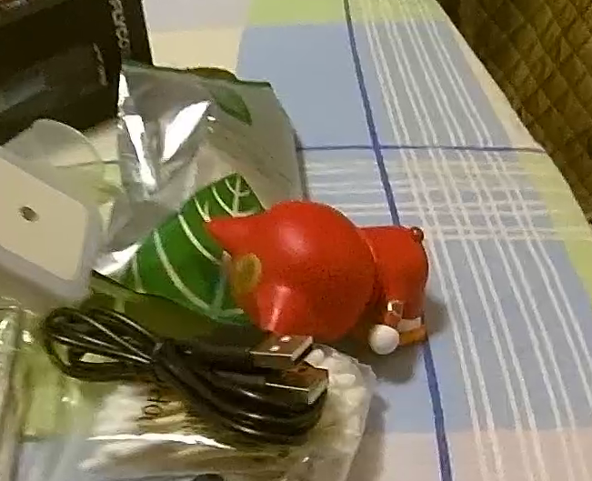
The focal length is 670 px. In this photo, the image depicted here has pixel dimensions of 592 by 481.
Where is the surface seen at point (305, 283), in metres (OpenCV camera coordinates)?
(0.003, 0.012, 0.199)

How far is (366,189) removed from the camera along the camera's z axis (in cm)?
31.6

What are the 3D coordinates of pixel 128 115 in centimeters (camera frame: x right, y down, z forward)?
(-7.9, -6.2, 32.2)

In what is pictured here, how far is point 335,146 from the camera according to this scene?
0.345 meters

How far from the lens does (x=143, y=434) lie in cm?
18.4

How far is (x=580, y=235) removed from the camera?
0.947 ft

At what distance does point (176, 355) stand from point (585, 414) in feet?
0.452

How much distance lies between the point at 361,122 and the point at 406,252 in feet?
0.515

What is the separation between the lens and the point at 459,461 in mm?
199

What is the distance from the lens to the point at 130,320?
20.1 cm

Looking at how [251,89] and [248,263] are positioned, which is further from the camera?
[251,89]

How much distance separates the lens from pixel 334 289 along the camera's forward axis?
0.662 ft

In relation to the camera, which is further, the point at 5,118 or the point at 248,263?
the point at 5,118

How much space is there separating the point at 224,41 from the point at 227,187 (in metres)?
0.244

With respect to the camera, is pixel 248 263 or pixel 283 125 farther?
pixel 283 125

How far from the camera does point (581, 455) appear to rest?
0.199 meters

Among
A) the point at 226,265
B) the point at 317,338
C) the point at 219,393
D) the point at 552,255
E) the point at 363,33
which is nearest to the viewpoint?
the point at 219,393

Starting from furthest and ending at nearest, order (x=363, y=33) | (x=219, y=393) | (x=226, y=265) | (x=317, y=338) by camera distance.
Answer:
1. (x=363, y=33)
2. (x=226, y=265)
3. (x=317, y=338)
4. (x=219, y=393)

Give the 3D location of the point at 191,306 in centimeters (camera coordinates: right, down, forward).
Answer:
(-3.4, 2.2, 22.2)

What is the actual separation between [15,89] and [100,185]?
0.236ft

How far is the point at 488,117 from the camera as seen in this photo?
1.214 ft

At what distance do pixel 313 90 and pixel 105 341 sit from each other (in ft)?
0.790

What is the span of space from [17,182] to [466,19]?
56.6 centimetres
